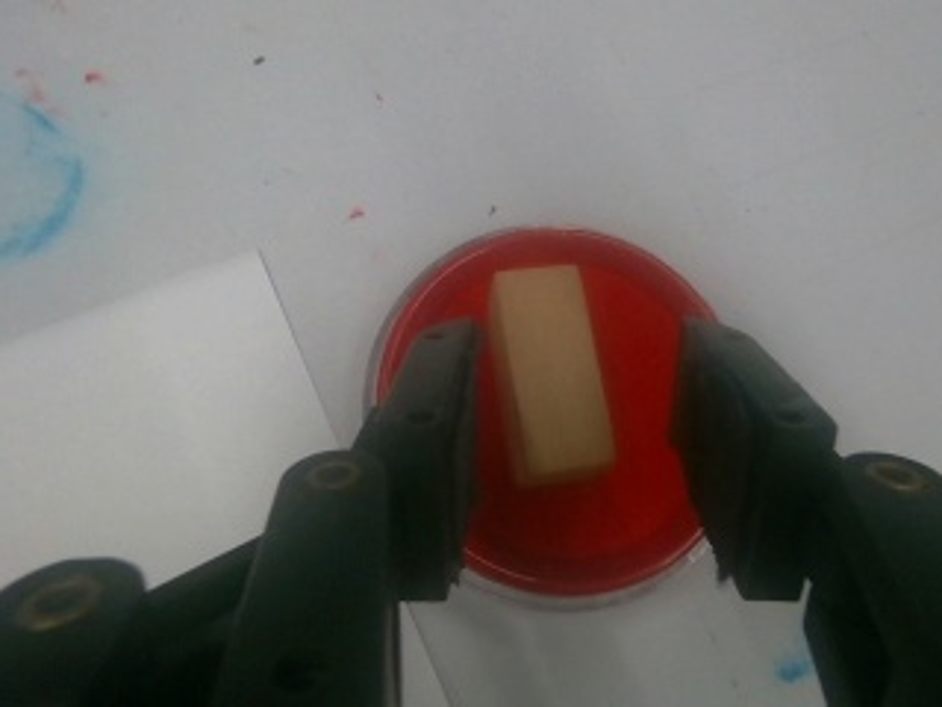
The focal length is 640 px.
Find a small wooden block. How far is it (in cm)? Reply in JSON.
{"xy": [560, 428], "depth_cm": 10.6}
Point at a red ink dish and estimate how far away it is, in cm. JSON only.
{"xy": [581, 537], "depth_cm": 12.2}
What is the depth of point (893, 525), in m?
0.06
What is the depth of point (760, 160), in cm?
17.3
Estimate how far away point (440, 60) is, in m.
0.17
